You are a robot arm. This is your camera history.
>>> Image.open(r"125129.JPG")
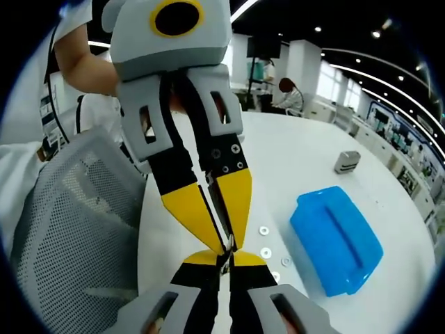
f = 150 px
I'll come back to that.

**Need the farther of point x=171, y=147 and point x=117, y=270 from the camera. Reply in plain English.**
Between point x=171, y=147 and point x=117, y=270, the greater distance from the camera belongs to point x=117, y=270.

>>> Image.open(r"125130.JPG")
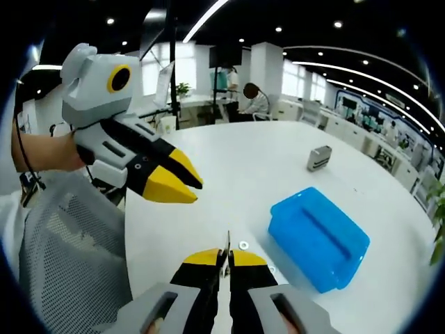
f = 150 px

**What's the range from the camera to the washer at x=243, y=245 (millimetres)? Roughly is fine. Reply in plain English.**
The washer at x=243, y=245 appears at a camera distance of 214 mm.

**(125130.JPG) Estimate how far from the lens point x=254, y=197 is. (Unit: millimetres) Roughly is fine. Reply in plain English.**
Measured from the camera, point x=254, y=197 is 306 mm away.

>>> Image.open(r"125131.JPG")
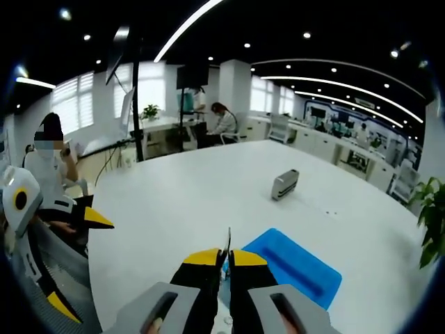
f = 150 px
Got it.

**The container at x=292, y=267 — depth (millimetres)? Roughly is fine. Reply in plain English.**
From where the picture was taken, the container at x=292, y=267 is about 210 mm away.

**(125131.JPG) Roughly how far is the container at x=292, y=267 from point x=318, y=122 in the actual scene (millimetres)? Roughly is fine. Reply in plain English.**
The actual distance between the container at x=292, y=267 and point x=318, y=122 is close to 5601 mm.

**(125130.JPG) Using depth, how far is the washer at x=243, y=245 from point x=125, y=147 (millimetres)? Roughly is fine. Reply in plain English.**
The 3D distance between the washer at x=243, y=245 and point x=125, y=147 comes to 207 mm.

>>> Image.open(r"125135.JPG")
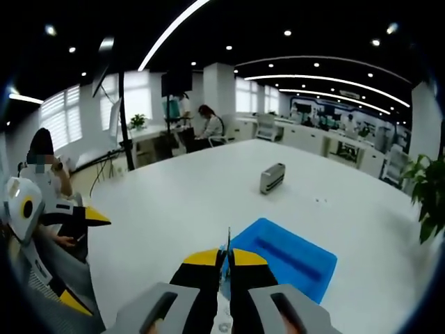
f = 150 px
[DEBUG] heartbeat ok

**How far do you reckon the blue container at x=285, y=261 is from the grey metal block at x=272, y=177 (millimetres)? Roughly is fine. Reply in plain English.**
The distance separating the blue container at x=285, y=261 and the grey metal block at x=272, y=177 is roughly 253 mm.

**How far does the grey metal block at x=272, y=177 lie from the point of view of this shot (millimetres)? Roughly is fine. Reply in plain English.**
Seen from the camera, the grey metal block at x=272, y=177 lies at a depth of 421 mm.

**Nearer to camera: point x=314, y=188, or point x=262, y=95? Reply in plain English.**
Comparing point x=314, y=188 with point x=262, y=95, the nearer to the camera is point x=314, y=188.

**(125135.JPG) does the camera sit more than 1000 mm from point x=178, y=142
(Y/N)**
Y

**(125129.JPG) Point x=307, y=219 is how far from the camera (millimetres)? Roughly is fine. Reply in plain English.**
The image puts point x=307, y=219 at a depth of 177 mm.

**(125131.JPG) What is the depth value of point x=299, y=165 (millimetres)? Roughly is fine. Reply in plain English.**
In camera coordinates, point x=299, y=165 has a depth of 673 mm.

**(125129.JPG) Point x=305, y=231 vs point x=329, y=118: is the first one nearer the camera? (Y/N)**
Y

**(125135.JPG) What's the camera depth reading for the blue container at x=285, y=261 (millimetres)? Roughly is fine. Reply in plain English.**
From the look of it, the blue container at x=285, y=261 is 222 mm from the camera.

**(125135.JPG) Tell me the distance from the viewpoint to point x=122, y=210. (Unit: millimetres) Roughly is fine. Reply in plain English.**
Seen from the camera, point x=122, y=210 lies at a depth of 347 mm.

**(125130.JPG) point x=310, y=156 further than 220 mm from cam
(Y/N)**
Y

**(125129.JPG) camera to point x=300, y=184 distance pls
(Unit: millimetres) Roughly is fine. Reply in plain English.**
The distance between the lens and point x=300, y=184 is 296 mm.

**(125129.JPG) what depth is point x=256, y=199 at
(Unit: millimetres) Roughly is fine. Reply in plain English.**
The camera sees point x=256, y=199 at a depth of 257 mm.

